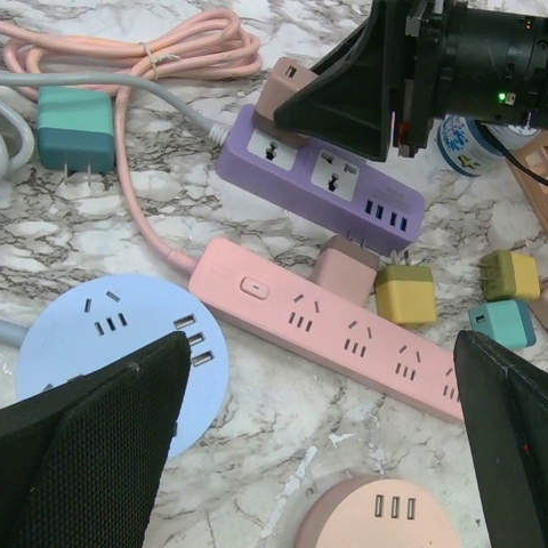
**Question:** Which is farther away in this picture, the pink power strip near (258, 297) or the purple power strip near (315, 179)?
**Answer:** purple power strip

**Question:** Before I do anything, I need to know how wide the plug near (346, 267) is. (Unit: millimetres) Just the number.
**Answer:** 43

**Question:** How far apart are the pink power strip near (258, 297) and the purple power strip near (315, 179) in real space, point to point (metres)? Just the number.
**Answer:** 0.102

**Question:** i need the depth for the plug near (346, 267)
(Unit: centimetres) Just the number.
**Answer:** 35.3

